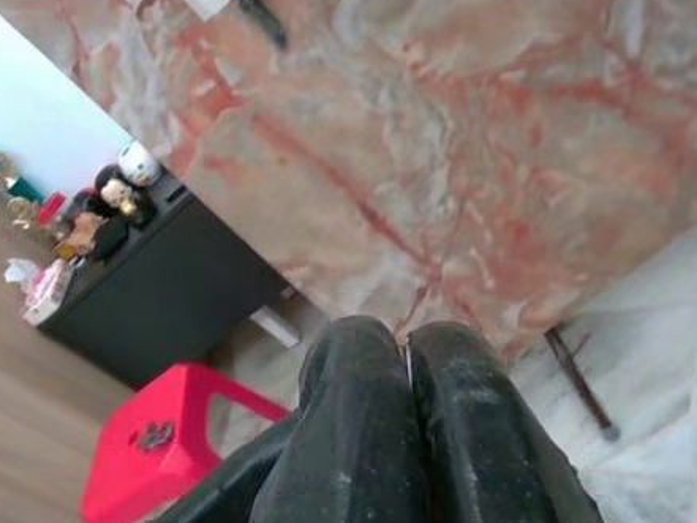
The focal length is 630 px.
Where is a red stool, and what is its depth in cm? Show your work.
Pixel: (154, 447)
Opposite edges: (80, 513), (234, 384)
Apparent size = √((234 - 80)² + (513 - 384)²) = 201 px
True size ≈ 35.1 cm
Distance from the camera = focal length · true size / apparent size = 630 · 35.1 / 201 = 110.0 cm
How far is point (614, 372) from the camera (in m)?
1.080
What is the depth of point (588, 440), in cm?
103.6
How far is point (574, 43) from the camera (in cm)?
72.7
